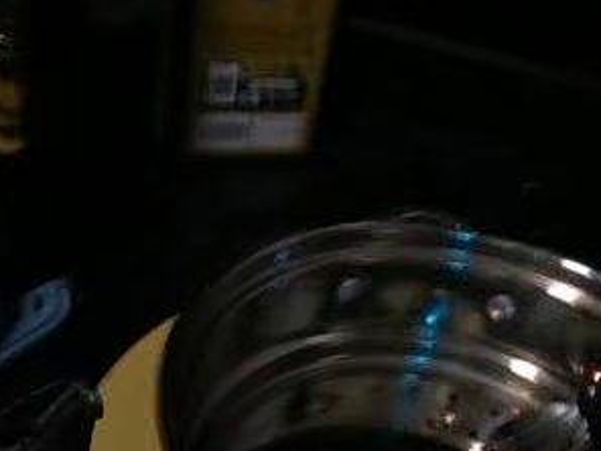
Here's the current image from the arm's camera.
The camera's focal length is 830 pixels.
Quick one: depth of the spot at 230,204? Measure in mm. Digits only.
383

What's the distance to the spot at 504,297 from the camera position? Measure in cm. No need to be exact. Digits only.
26

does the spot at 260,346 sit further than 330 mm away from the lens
no

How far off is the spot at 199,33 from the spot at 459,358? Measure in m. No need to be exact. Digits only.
0.21

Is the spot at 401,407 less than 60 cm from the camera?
yes

